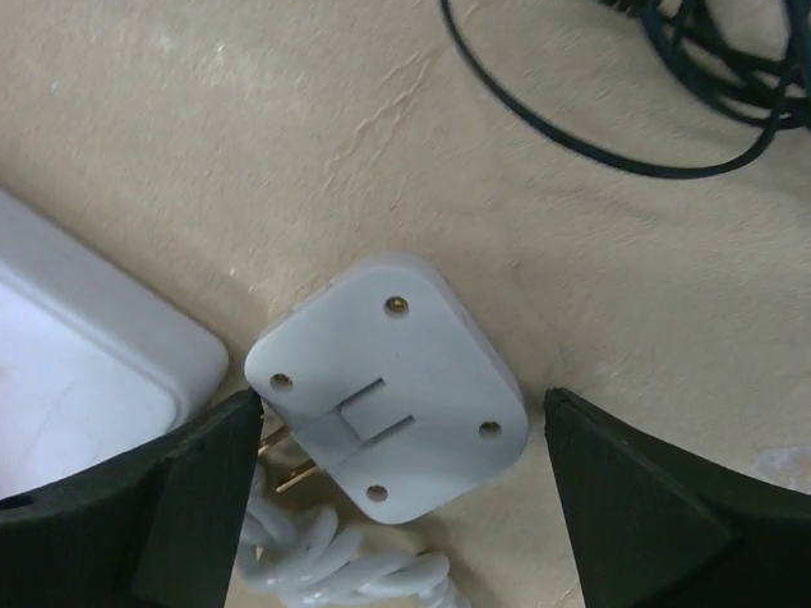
Where does the white power strip at (64, 365) sit, left or right, with respect to the gripper?
left
How far are the gripper fingertips from the white plug at (376, 368)?
approx. 0.8 inches
